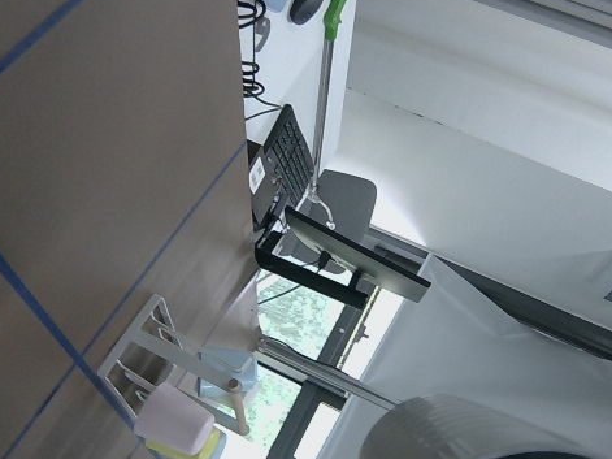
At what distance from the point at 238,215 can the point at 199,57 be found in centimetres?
37.9

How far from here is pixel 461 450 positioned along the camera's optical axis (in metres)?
0.18

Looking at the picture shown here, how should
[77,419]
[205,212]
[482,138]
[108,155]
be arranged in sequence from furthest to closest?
1. [482,138]
2. [205,212]
3. [77,419]
4. [108,155]

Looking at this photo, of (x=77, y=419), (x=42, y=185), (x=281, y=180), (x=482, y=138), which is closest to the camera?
(x=42, y=185)

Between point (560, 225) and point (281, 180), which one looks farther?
point (560, 225)

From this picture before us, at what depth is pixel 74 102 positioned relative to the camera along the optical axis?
0.53m

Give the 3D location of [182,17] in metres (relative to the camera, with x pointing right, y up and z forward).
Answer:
(-0.127, 0.218, 0.630)

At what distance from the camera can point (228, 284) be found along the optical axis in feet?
3.75

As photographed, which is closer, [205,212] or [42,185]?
[42,185]

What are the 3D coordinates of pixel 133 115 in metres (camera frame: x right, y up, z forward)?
(-0.175, 0.116, 0.620)

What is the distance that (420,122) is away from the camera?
8.149 ft

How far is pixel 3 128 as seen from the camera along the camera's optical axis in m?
0.47

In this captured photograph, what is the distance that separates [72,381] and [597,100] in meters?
2.33

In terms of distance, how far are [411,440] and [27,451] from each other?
628 mm

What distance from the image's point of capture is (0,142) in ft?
1.54

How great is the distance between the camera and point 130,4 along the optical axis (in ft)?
1.79

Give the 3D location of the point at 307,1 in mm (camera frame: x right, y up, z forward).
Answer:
(3, 424, 1138)

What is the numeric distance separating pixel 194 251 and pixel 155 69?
0.36m

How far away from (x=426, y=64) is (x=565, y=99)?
1.937 ft

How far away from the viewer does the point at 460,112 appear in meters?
2.47

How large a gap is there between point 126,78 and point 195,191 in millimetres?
265

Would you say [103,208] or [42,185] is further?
[103,208]

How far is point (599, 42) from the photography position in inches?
20.44
